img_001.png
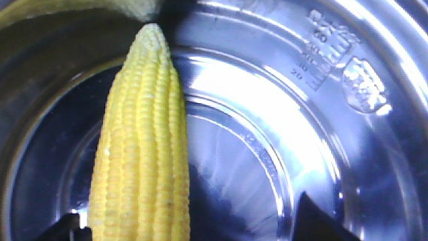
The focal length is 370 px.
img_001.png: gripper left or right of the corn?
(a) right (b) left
(a)
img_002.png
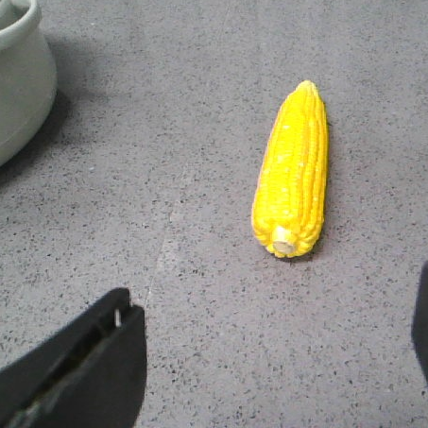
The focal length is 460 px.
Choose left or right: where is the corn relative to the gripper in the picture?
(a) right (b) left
(a)
